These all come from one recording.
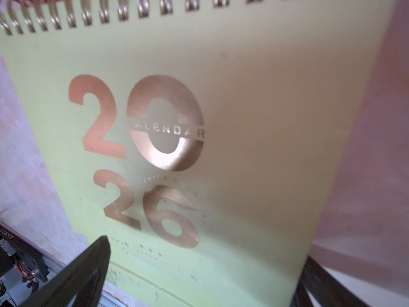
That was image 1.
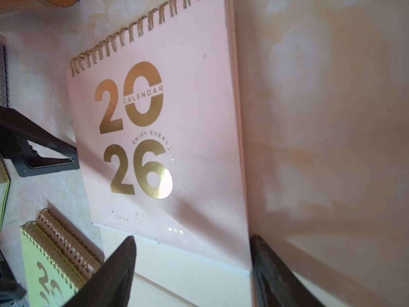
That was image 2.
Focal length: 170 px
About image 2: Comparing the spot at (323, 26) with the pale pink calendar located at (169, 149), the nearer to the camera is the spot at (323, 26).
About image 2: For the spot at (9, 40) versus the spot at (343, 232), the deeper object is the spot at (9, 40).
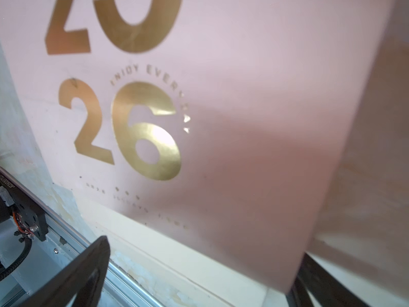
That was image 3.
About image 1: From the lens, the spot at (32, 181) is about 0.186 m away.
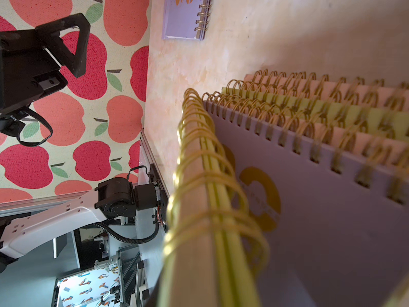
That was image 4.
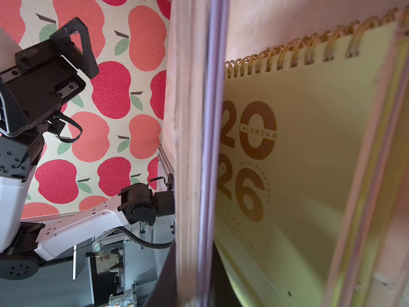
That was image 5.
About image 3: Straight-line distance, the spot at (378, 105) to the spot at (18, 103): 0.295 m.
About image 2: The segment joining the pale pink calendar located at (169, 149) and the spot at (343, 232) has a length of 0.095 m.
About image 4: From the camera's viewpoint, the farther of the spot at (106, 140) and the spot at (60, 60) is the spot at (106, 140).
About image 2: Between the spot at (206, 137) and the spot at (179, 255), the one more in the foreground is the spot at (206, 137).
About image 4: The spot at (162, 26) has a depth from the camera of 0.379 m.
